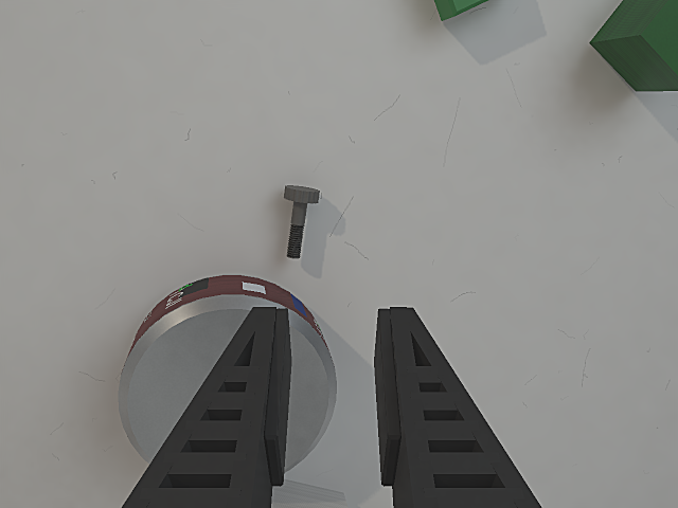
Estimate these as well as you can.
Is the gripper's aim off the can by no more than 0.04m? no
What's the sideways correction so the jaws line up with the block at (642, 43)? right: 0.119m
Approach-axis distance from fingertips to the bolt, please. about 0.111m
